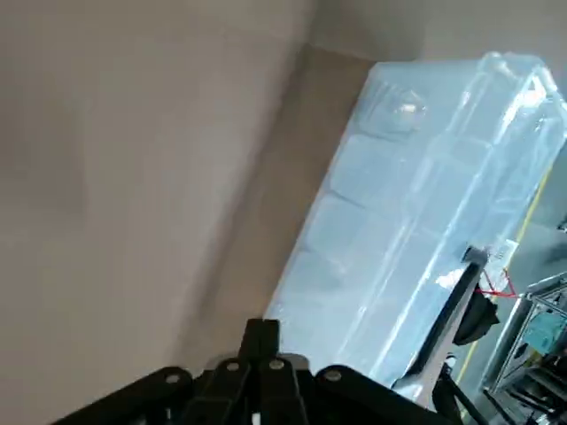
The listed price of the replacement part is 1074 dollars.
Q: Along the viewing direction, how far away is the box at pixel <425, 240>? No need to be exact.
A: approximately 22 centimetres
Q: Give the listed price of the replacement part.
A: The listed price is 1074 dollars.
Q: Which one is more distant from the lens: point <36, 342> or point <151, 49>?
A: point <36, 342>
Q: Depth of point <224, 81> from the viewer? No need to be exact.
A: approximately 23 centimetres
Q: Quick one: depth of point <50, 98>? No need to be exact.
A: approximately 18 centimetres
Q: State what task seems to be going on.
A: The gripper seems to be handling a translucent plastic-looking container.
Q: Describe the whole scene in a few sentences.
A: A translucent, pale blue-white plastic-looking container sits at an angle beside a plain brownish surface that fills the left side of the view. Black gripper parts reach in from the bottom edge, and a dark finger-like piece is against the container's right side. In the right background there is a grey floor with a yellow line, along with a metal frame and some cluttered items.
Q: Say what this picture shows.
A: It shows a close view from a gripper of a shiny, translucent container next to a plain brownish surface, with a cluttered workspace behind.
